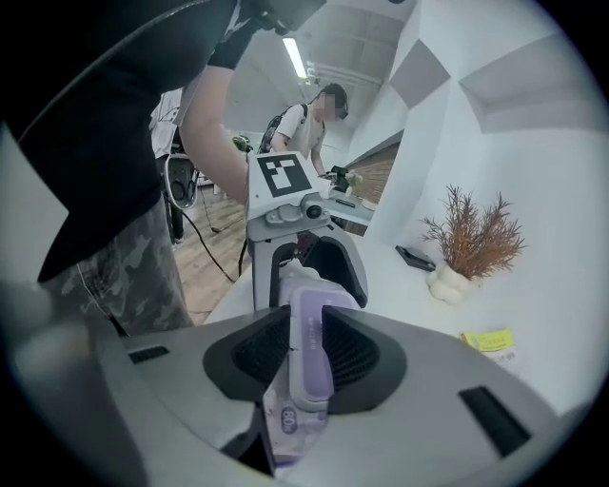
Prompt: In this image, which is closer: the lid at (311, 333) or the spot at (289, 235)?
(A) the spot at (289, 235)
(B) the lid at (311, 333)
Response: B

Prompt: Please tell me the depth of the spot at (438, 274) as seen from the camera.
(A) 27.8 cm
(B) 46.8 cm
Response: A

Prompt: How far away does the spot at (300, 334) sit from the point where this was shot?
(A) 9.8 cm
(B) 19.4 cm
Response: A

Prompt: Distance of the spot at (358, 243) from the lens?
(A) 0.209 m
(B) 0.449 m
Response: B

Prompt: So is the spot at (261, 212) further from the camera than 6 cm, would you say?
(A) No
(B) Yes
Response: B

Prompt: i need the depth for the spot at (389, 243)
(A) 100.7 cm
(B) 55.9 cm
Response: B

